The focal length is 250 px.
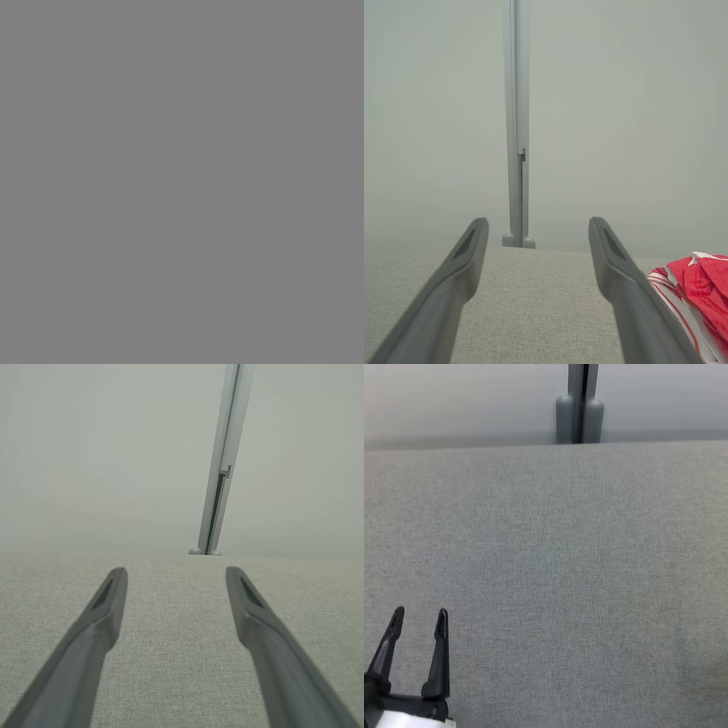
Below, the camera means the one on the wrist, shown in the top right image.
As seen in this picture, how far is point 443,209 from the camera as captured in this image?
0.767m

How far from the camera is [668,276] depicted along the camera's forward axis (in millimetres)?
328

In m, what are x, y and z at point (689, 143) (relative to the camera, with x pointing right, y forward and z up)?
(0.348, 0.627, 0.092)

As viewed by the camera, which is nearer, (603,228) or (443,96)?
(603,228)

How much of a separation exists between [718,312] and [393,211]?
0.871 m

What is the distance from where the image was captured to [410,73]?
0.669 meters

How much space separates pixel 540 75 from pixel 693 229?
1.868 ft

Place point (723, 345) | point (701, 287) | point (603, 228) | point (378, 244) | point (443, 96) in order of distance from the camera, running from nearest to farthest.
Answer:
point (603, 228) → point (723, 345) → point (701, 287) → point (378, 244) → point (443, 96)

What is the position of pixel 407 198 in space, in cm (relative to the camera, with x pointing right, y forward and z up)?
(-44.2, 77.0, -5.2)

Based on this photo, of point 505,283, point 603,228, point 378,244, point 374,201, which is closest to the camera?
point 603,228

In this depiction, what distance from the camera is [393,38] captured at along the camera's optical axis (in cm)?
64.9

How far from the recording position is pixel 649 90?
2.000ft

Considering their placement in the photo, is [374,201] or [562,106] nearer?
[562,106]

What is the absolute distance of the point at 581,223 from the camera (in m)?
0.716

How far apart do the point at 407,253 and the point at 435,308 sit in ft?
1.353

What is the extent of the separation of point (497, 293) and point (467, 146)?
49.2cm

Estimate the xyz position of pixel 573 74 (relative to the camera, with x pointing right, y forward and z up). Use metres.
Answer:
(0.066, 0.621, 0.258)

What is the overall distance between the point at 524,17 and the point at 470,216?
547 mm

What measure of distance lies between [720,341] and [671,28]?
604mm

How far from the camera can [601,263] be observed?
0.086 metres

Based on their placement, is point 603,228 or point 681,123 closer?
point 603,228

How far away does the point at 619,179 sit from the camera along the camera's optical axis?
672 millimetres

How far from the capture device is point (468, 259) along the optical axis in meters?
0.077
